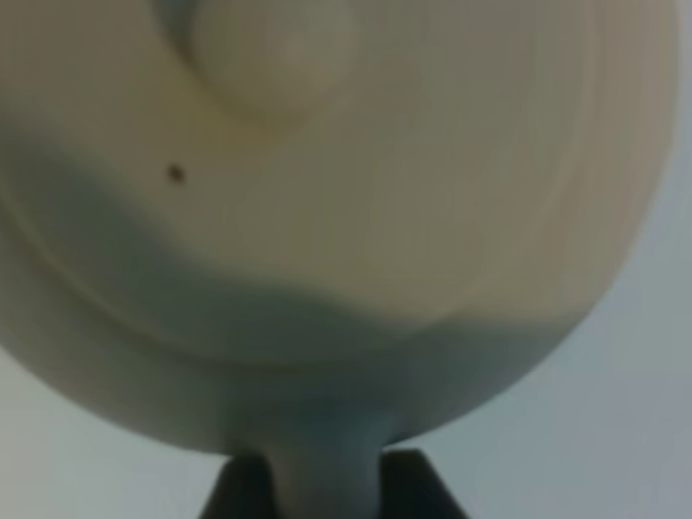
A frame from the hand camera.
> What's the camera's distance to the spot at (482,493) (mm)?
roughly 467 millimetres
> Depth estimate for the spot at (685,353), please. Use mm.
roughly 429 millimetres
> Is the spot at (687,227) more distant from the camera than 230 millimetres? True or false?
true
> What's the range from the camera to the spot at (613,438) (mm)?
roughly 444 millimetres
